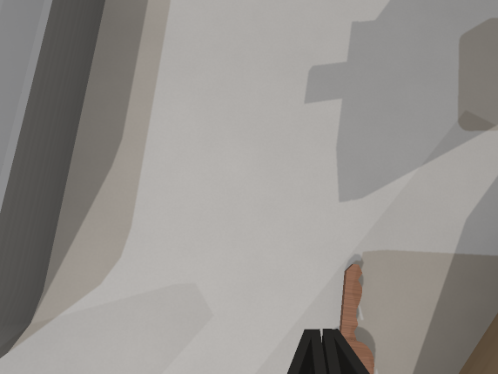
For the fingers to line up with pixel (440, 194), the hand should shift 2.3 inches to the right.
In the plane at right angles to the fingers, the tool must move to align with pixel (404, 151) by 1.7 inches to the right and 1.1 inches up.
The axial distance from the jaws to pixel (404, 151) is 3.4 inches.
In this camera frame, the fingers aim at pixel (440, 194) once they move up.
